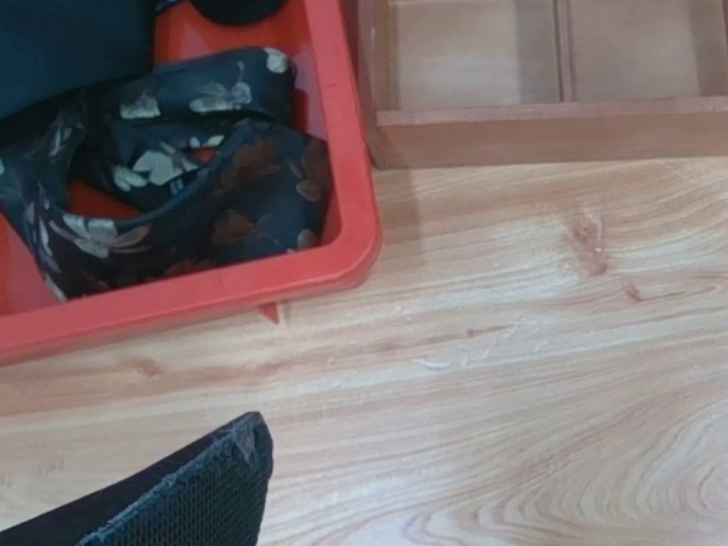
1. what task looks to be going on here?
Possibly moving items between the two containers, but nothing is clearly being handled yet.
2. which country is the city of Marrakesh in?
Marrakesh is in Morocco.
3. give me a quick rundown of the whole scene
A red plastic bin holding dark floral fabric sits at the upper left, next to a wooden divided tray at the upper right. Both are on a light wood-grain surface. A dark, mesh-textured piece, probably part of the gripper, pokes in at the lower left.
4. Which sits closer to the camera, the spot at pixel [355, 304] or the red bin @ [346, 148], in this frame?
the red bin @ [346, 148]
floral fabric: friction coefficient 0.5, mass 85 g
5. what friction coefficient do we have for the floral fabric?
The floral fabric's friction coefficient is listed as 0.5.
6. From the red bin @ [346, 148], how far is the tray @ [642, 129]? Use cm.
13.1 cm
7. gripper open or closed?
Can't tell, only one part shows
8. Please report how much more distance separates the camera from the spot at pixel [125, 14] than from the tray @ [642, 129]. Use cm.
6.3 cm
